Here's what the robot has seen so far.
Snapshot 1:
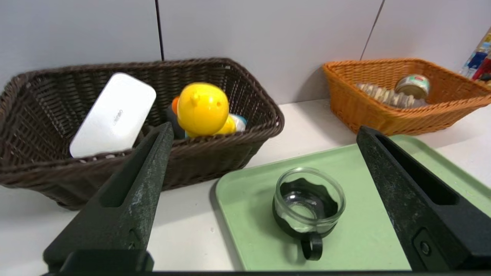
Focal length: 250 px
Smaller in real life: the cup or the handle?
The handle.

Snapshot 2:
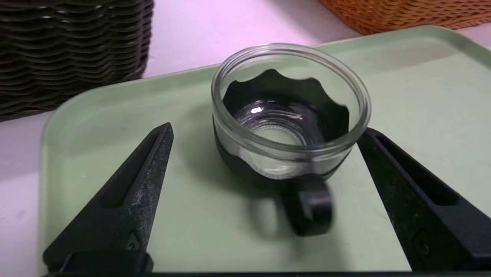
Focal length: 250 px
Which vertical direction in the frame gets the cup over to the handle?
Down.

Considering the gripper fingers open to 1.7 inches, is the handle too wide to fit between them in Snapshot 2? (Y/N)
N.

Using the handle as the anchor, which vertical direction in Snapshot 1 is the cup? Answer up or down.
Up.

